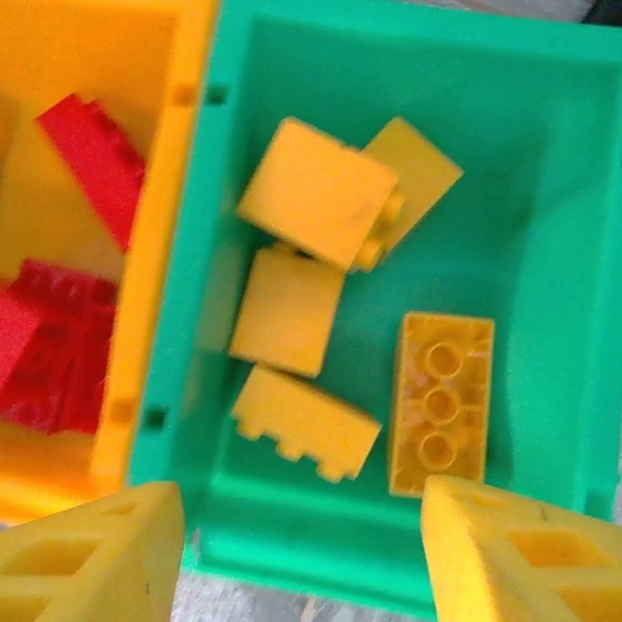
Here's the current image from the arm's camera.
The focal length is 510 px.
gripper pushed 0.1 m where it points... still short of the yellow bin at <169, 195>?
no
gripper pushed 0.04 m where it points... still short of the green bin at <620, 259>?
yes
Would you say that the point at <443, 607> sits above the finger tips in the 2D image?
no
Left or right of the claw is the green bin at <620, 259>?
right
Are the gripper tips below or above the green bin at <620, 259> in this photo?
below
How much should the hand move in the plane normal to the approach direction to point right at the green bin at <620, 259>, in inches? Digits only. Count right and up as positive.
[3.2, 1.2]
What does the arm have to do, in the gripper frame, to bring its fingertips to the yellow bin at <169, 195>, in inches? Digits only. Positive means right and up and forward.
[-1.4, 1.6, 2.8]
